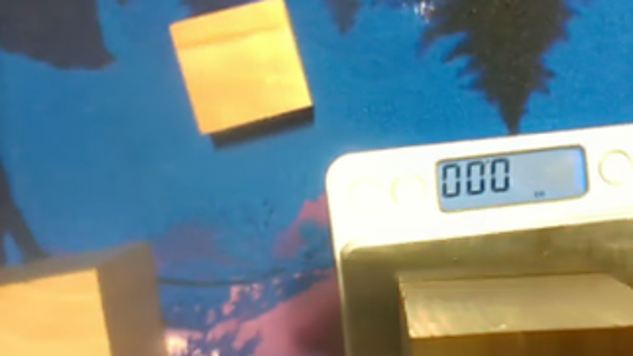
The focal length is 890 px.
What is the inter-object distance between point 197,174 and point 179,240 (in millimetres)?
20

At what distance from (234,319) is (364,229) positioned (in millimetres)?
48

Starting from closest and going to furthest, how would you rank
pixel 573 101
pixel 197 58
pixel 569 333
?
pixel 569 333, pixel 197 58, pixel 573 101

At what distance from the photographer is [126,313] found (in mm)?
233

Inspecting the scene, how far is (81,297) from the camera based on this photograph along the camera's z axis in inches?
8.54

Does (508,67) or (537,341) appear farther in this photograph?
(508,67)

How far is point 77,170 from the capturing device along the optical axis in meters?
0.265

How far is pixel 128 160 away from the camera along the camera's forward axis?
26.4 cm

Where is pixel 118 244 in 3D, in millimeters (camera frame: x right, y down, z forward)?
(-58, 20, 266)

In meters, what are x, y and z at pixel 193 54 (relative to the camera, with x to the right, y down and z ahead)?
(-0.032, -0.032, 0.233)

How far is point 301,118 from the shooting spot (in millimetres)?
261

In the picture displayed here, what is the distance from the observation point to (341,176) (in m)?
0.254

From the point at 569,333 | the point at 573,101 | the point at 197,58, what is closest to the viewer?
the point at 569,333

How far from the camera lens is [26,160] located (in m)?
0.266

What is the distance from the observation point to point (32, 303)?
21.8 centimetres

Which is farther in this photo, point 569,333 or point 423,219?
point 423,219

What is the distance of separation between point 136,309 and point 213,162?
0.048 meters

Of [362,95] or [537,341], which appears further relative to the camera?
[362,95]

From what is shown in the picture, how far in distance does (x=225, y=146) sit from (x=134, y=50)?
0.038 m

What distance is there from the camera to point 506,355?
0.156 meters

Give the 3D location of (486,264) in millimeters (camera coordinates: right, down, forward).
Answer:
(48, 25, 249)

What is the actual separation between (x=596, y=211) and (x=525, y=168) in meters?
0.024

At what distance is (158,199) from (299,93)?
0.060m
